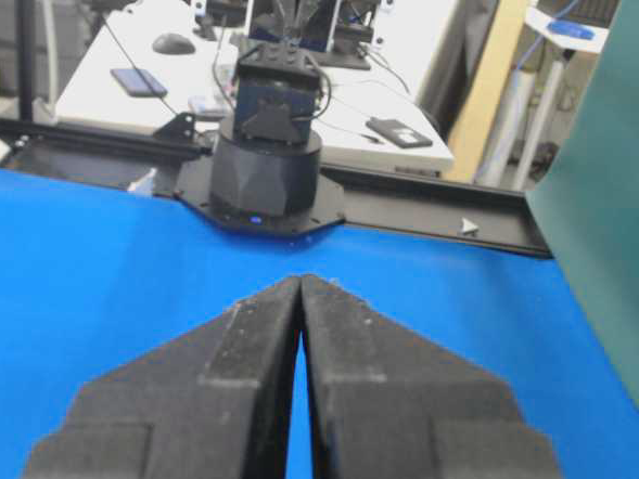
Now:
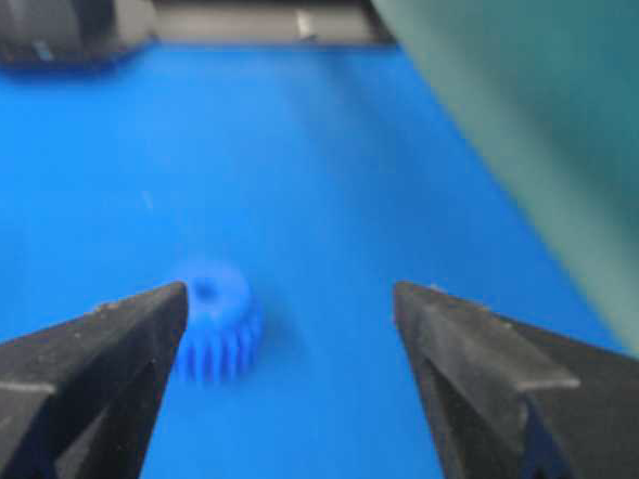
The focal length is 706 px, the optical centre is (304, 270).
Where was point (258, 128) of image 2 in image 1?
[420, 308]
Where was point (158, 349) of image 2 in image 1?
on the gripper
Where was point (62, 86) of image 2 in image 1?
[264, 246]
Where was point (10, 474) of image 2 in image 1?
on the gripper
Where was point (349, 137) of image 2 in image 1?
[498, 330]
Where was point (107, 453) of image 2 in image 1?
on the gripper
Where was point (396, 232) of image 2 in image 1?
hidden
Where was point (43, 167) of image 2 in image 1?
hidden
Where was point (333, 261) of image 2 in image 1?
hidden
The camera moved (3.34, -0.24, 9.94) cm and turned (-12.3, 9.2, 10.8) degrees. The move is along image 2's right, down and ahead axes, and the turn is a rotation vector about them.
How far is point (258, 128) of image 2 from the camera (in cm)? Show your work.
Match in image 1: (420, 308)
Lens distortion: small
Corrected for the turn = (420, 308) rotated by (12.3, -9.2, -10.8) degrees = (297, 145)
Parallax in x = 297 − 258 = 39 px
Pixels from centre = 297 − 304 = -7 px
Depth = (focal length × move right − pixels from centre × move ahead) ÷ parallax = (706 × 3.34 − (-7) × 9.94) ÷ 39 = (2358.04 − (-69.58)) ÷ 39 = 2427.62 ÷ 39 = 62.2 cm
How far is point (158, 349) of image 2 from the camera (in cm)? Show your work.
Match in image 1: it moves with the camera, so can't triangulate
Estimated depth ≈ 13.6 cm
